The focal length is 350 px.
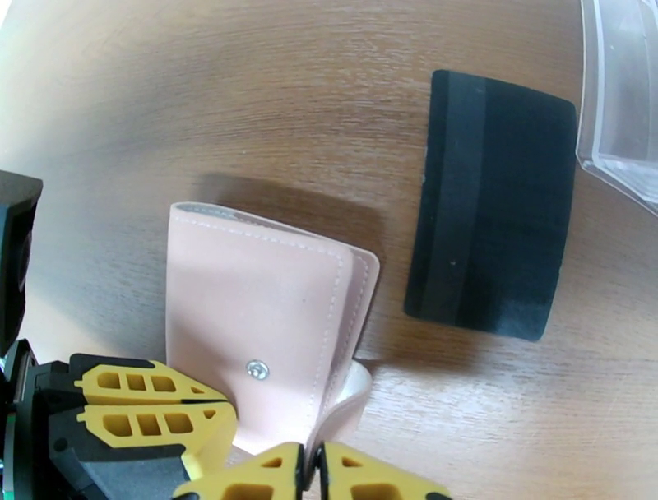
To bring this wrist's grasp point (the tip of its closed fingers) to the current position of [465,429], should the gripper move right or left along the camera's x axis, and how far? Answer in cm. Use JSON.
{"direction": "right", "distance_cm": 5.4}

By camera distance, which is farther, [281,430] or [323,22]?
[281,430]

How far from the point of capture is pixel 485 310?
10.5cm

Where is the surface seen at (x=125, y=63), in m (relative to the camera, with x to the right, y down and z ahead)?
(-0.103, -0.111, 0.132)

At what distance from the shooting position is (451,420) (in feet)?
0.39

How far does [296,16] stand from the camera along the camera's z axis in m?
0.10

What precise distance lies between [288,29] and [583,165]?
0.12 metres

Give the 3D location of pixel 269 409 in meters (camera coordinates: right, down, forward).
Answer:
(-0.019, 0.050, 0.121)

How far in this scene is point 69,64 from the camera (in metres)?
0.15

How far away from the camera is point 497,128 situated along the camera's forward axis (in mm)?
91

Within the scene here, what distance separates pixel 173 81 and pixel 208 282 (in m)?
0.09

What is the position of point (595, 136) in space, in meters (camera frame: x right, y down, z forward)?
(0.091, -0.046, 0.078)

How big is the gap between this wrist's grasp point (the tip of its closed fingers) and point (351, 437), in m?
0.05

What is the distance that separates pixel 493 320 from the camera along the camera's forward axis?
0.10 meters

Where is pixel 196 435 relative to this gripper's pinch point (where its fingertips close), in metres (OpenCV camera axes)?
(-0.043, 0.004, 0.008)

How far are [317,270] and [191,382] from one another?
0.232ft

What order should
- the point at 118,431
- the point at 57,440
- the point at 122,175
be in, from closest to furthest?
the point at 57,440, the point at 118,431, the point at 122,175

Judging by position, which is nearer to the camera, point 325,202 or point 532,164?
point 532,164

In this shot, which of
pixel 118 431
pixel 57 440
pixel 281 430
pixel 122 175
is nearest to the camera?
pixel 57 440

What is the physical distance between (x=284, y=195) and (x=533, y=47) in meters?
0.11

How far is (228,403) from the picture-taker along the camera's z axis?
122 mm

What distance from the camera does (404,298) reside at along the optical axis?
4.51 inches

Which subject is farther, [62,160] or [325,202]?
[62,160]

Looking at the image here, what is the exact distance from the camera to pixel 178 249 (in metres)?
0.12

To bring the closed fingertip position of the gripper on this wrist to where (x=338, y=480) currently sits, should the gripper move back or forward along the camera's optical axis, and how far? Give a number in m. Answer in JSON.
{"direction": "back", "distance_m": 0.023}

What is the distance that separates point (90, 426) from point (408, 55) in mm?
159
